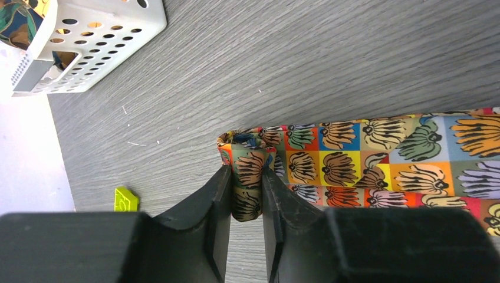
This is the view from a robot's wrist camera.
how far the basket at pixel [98, 29] from gripper fingers
Roughly is fine.
=> 0.15m
